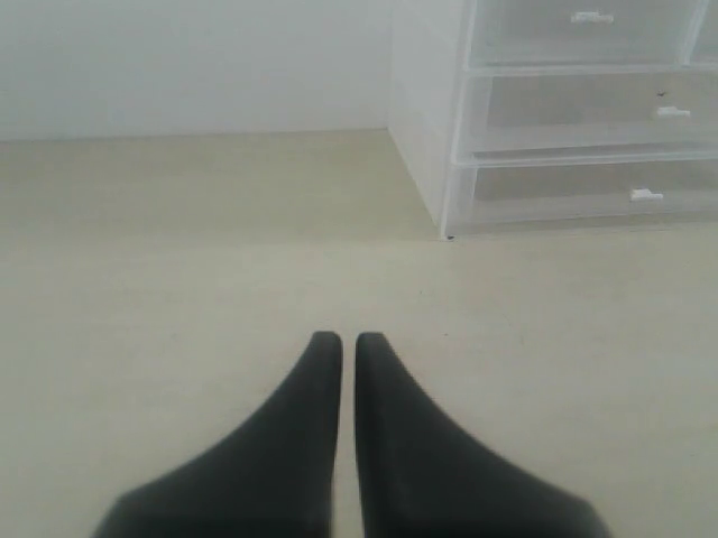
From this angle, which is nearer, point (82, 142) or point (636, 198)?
point (636, 198)

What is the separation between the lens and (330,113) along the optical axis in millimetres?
683

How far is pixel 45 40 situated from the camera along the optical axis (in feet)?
1.951

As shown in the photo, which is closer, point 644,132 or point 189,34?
point 644,132

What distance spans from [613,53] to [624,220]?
0.170 m

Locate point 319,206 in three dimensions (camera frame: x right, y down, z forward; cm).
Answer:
(-3.8, -3.7, 54.4)

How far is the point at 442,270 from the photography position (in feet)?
1.500

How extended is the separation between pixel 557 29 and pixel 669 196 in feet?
0.676

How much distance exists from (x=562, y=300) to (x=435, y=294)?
9.6 centimetres

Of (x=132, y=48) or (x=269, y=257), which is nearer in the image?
(x=269, y=257)

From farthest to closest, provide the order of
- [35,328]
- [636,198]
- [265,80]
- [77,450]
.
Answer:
1. [265,80]
2. [636,198]
3. [35,328]
4. [77,450]

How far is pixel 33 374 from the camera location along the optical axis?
1.171 feet

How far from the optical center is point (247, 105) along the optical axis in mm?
664

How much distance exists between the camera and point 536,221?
51.0cm

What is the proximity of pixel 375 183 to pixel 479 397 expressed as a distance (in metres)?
0.297

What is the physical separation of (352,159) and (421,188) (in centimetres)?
11.0

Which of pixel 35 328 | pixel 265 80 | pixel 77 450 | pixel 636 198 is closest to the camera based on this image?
pixel 77 450

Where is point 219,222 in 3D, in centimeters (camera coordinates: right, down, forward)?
(-12.9, -2.1, 51.8)

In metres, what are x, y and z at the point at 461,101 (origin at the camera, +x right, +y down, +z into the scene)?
(0.082, -0.112, 0.433)

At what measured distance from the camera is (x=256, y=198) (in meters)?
0.556

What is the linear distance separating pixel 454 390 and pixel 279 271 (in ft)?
0.581

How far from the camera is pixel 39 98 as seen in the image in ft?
2.059

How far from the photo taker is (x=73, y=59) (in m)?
0.609
